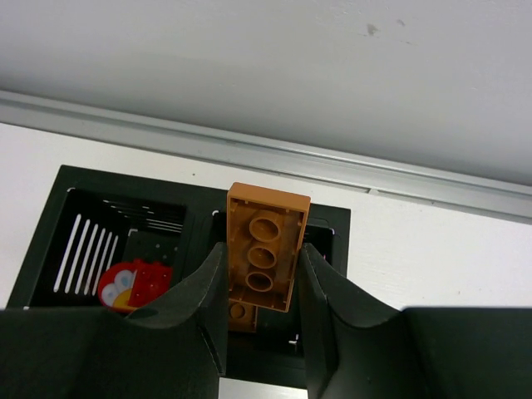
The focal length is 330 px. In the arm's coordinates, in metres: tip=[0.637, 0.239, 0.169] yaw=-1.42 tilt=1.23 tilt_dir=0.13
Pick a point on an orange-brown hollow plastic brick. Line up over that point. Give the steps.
Orange-brown hollow plastic brick: pixel (267, 219)
Going straight down, the gripper lands at: (266, 250)
Error right in the picture: about 0.000 m
Error up in the picture: about 0.006 m
Picture right, in the arm's axes = (cos(yaw), sin(yaw)) = (cos(-1.42), sin(-1.42)) = (0.150, -0.989)
Picture up, in the arm's axes = (-sin(yaw), cos(yaw)) = (0.989, 0.150)
Move = error right * picture right + error up * picture up = 0.000 * (0.150, -0.989) + 0.006 * (0.989, 0.150) = (0.006, 0.001) m
New position = tip + move = (0.637, 0.239) + (0.006, 0.001) = (0.643, 0.240) m
Distance to move = sqrt(0.006^2 + 0.001^2) = 0.006 m
Lined up before the move (within 0.02 m)? 0.006 < 0.02, so yes
